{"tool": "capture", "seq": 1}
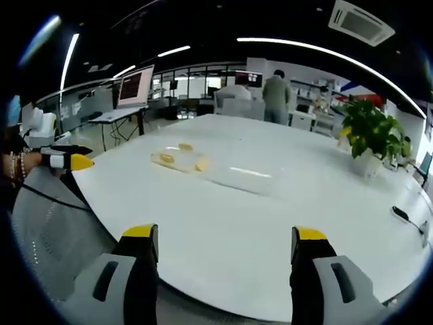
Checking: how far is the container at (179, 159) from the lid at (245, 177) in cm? Estimated: 20.3 centimetres.
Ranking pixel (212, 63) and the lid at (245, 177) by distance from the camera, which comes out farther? It would be pixel (212, 63).
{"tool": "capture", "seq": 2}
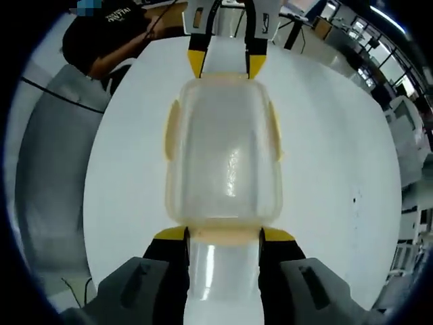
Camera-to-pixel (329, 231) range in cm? I'd estimate 20.1 centimetres.
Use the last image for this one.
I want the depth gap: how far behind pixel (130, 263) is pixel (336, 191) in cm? Approximately 17.2 centimetres.
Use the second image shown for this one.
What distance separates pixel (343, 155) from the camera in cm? Pixel (343, 155) sits about 24.6 centimetres away.
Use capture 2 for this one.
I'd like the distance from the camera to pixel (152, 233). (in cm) It's about 18.4 centimetres away.
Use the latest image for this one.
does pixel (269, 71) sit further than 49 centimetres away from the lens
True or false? false
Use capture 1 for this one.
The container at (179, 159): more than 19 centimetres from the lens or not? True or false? true
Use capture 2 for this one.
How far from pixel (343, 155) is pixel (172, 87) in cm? Best guess: 41.0 centimetres.
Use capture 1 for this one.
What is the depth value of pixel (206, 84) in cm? Depth: 523.6 centimetres.
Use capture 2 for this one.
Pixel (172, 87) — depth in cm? Estimated at 25.4 centimetres.
